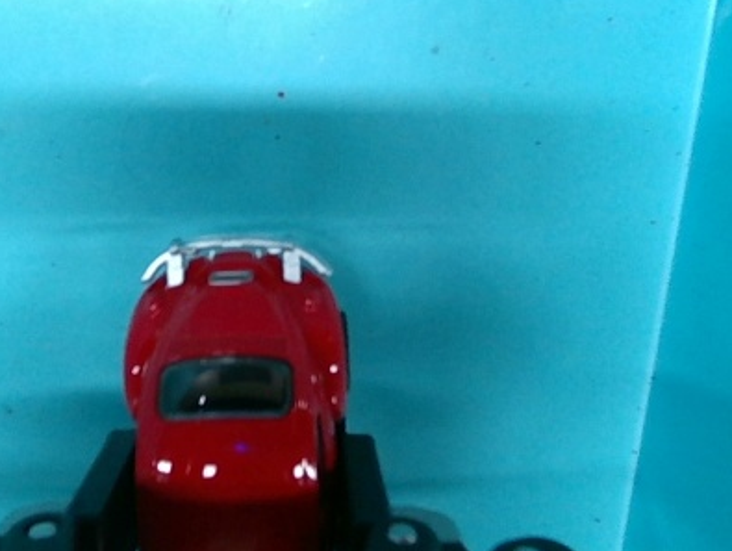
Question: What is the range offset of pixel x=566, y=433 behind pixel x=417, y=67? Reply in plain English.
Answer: Seen from the camera, pixel x=566, y=433 lies further off than pixel x=417, y=67 by about 1.7 inches.

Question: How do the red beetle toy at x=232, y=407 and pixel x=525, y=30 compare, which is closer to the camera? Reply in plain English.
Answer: Comparing the red beetle toy at x=232, y=407 with pixel x=525, y=30, the nearer to the camera is the red beetle toy at x=232, y=407.

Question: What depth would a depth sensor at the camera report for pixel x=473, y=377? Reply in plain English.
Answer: The scene depth at pixel x=473, y=377 is 8.1 inches.

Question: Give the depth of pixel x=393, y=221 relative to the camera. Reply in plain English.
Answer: In camera coordinates, pixel x=393, y=221 has a depth of 7.4 inches.

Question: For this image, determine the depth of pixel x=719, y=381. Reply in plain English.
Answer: In camera coordinates, pixel x=719, y=381 has a depth of 7.5 inches.

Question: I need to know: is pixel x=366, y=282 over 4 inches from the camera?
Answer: yes

